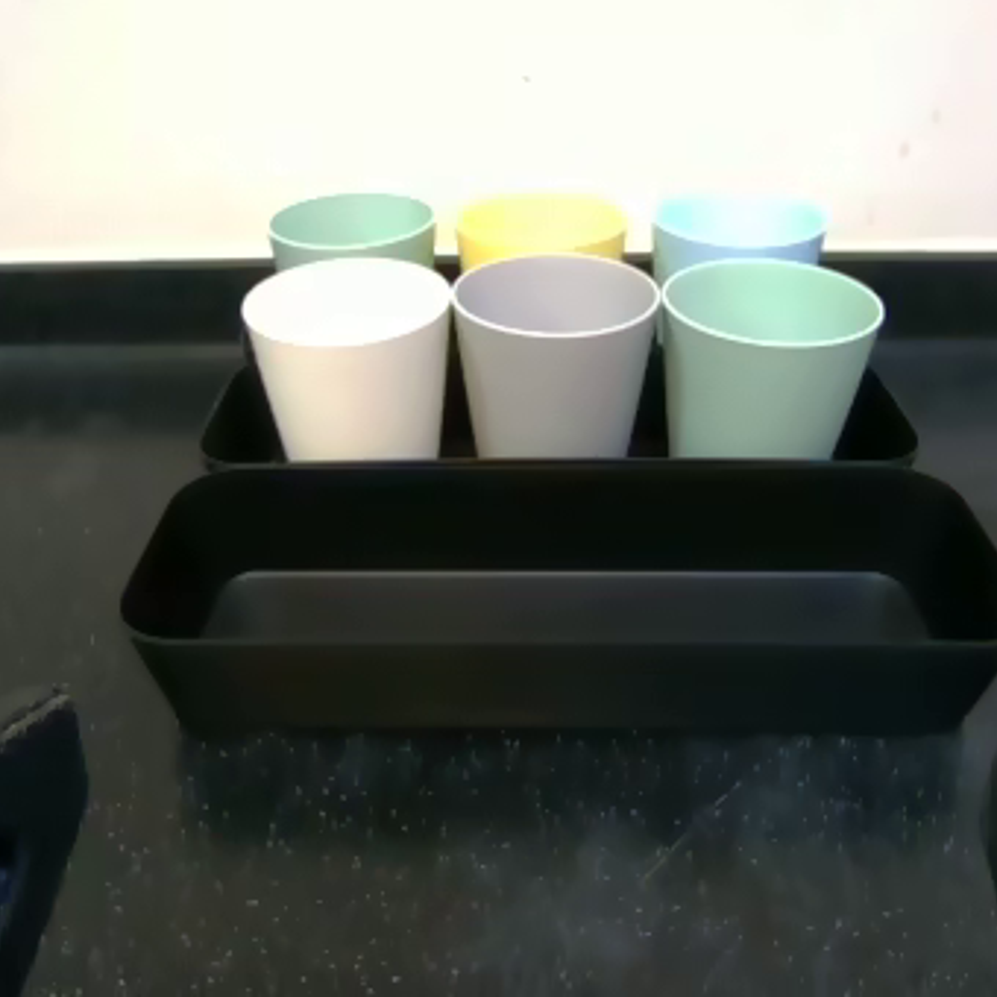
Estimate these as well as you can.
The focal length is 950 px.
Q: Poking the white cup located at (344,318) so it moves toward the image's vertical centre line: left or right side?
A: Left.
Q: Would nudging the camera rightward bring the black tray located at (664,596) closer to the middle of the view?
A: Yes.
